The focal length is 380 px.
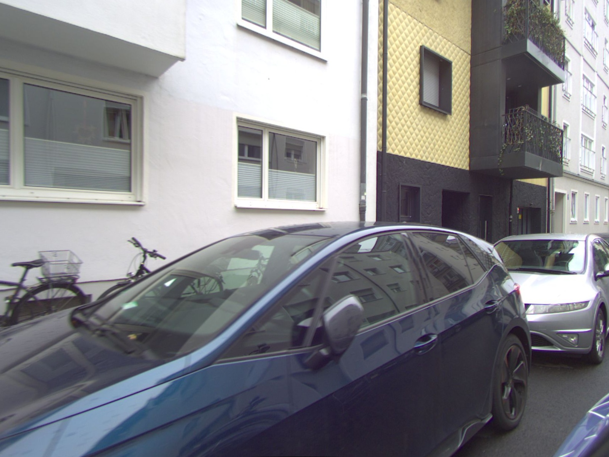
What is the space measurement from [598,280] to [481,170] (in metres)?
7.27

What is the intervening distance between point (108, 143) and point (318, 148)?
3582mm

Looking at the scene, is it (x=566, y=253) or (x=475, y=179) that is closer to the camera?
(x=566, y=253)

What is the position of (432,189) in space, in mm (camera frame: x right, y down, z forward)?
(3234, -950, 9642)

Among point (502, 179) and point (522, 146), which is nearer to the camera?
point (522, 146)

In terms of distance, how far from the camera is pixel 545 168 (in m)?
10.9

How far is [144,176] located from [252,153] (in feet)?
19.0

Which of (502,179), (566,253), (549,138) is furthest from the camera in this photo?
(502,179)

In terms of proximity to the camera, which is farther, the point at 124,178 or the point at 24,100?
the point at 124,178

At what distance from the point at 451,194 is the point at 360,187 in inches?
201

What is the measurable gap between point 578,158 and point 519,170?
32.8 ft

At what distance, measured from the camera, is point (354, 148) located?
7611 mm

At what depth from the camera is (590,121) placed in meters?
19.9

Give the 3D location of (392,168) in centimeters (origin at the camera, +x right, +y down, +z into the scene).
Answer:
(196, -128, 848)

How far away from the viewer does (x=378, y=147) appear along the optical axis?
8.15 m

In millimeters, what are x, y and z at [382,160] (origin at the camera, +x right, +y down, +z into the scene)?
(1689, -1418, 8228)

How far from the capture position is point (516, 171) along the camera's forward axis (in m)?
11.7

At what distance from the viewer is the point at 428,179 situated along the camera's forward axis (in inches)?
374

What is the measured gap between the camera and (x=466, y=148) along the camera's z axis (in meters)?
10.9

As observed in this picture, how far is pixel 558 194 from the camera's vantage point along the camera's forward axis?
18.0 meters

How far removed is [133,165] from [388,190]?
5.35 metres

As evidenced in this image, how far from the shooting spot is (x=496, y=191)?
12.3m

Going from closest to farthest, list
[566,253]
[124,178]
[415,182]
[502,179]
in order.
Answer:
[124,178] < [566,253] < [415,182] < [502,179]
